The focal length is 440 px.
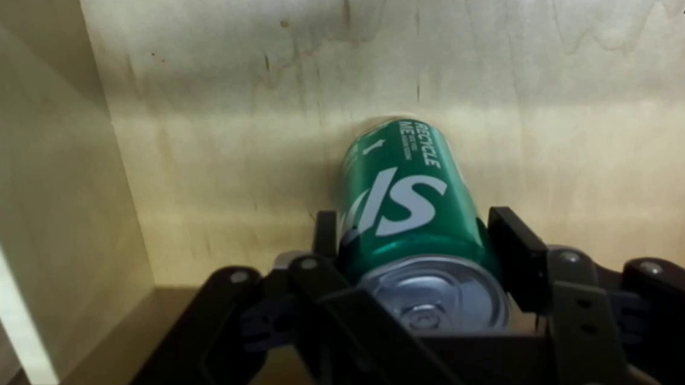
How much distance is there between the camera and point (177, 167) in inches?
9.34

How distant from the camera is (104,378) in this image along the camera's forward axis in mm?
217

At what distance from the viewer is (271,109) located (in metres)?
0.222

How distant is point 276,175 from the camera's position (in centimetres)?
23.7

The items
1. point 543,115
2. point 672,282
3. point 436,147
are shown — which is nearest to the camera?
point 672,282

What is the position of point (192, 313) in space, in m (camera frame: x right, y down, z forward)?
(-0.035, 0.028, 0.102)

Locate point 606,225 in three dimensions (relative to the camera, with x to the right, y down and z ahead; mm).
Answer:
(141, 18, 241)

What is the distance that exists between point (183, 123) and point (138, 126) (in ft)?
0.079

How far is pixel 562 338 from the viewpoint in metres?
0.088

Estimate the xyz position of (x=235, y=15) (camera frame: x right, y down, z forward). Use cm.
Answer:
(-4.9, -8.2, 20.3)

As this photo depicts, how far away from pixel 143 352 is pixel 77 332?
64 millimetres

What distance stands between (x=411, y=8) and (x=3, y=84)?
165 millimetres

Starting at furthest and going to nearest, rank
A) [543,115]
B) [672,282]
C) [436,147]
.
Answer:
[543,115], [436,147], [672,282]

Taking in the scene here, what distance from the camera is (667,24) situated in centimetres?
19.7

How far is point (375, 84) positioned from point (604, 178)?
127 millimetres

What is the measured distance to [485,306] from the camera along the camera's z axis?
139 millimetres

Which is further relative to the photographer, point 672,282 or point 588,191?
point 588,191

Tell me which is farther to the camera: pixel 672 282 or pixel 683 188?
pixel 683 188

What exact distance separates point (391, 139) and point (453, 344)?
0.357ft

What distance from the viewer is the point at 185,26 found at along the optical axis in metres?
0.206

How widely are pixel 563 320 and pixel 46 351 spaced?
19.2 cm

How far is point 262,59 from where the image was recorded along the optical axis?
21.1 centimetres

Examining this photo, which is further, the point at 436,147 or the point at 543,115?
the point at 543,115
